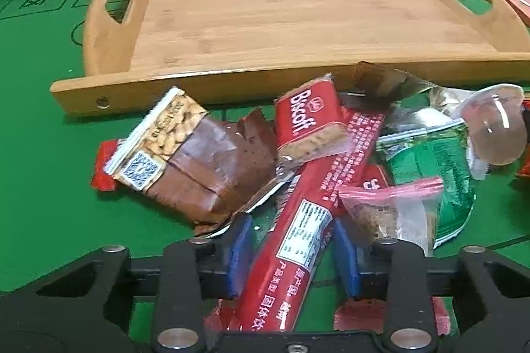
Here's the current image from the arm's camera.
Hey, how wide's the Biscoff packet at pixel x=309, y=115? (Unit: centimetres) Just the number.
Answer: 3.5
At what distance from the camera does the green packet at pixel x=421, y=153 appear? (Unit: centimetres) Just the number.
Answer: 18.5
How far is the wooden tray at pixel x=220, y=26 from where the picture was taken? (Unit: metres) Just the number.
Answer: 0.302
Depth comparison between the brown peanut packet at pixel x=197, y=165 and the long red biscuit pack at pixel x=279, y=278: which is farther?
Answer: brown peanut packet
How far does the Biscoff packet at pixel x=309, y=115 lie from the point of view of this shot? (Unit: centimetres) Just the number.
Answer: 19.5
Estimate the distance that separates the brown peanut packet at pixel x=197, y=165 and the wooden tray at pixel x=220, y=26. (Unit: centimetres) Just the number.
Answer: 16.0
